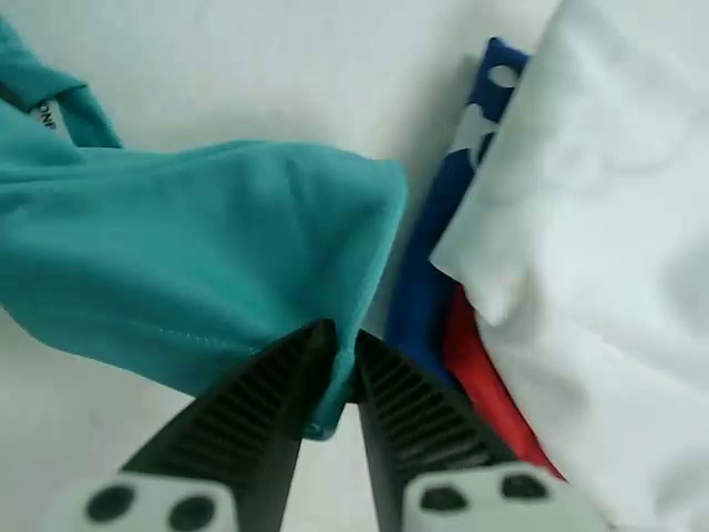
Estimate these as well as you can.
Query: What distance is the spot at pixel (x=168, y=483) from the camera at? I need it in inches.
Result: 2.9 inches
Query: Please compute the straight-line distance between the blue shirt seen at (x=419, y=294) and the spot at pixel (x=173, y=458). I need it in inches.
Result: 4.7 inches
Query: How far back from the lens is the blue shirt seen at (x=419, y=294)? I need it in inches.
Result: 7.4 inches
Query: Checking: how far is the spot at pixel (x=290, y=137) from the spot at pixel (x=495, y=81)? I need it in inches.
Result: 3.4 inches
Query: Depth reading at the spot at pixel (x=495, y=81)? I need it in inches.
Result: 8.0 inches
